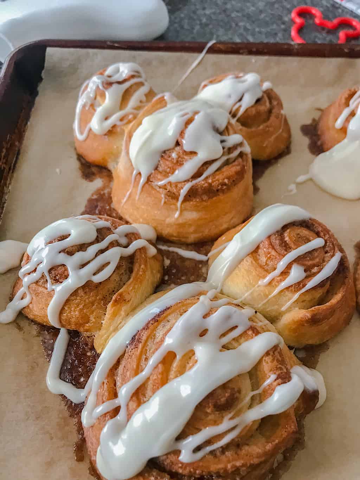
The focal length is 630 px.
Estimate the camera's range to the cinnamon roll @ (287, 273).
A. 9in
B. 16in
A.
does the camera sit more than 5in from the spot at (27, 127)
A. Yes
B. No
A.
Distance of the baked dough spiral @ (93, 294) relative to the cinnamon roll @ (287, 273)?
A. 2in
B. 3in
B.
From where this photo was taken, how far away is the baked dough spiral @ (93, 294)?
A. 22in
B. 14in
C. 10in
C.
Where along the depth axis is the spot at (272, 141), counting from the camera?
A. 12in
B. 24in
A.
